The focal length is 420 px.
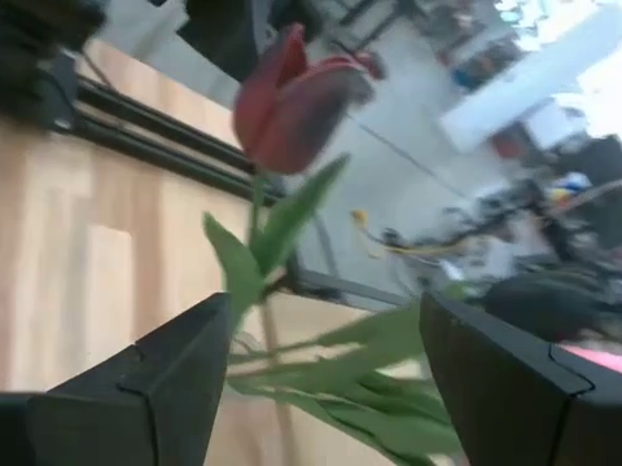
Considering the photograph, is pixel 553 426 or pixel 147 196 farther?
pixel 147 196

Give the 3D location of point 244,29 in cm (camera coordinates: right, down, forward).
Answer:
(-2.8, -8.5, 17.4)

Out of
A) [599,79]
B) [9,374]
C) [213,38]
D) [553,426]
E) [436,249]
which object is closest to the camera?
[553,426]

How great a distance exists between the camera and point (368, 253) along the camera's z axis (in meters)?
2.78

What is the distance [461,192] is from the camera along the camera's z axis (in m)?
4.93

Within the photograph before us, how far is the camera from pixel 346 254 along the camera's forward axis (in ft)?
8.44

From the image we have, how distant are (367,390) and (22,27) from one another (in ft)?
1.28

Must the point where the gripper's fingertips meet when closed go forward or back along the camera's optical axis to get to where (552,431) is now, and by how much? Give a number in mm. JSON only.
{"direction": "back", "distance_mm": 46}

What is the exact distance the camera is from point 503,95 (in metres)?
4.78

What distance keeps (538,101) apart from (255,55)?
531.8 cm

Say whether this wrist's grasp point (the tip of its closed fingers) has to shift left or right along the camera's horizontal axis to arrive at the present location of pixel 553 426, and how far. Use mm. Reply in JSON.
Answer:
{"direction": "right", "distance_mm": 32}

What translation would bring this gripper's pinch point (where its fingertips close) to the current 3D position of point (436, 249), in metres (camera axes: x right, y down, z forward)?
(1.055, 0.120, 3.538)

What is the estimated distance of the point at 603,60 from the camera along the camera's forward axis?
4.32m

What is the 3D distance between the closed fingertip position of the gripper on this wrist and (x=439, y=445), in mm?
122

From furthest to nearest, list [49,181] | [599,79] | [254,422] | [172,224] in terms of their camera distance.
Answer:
[599,79] > [172,224] > [254,422] > [49,181]

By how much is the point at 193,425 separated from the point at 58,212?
1.204ft

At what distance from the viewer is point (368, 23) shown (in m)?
4.43

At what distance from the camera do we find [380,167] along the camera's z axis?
3715 mm

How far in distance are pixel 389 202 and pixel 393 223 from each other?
22.5 centimetres

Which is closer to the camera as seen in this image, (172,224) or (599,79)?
(172,224)

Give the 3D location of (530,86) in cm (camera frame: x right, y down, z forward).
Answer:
(236.4, -158.8, 465.2)

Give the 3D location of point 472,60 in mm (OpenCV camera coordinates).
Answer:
(1824, -1965, 4862)

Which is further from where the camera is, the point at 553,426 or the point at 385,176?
the point at 385,176

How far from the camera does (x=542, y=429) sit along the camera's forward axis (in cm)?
6.6

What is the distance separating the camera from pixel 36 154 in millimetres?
382

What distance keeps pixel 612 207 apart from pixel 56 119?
311.3cm

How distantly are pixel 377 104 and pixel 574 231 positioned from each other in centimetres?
226.7
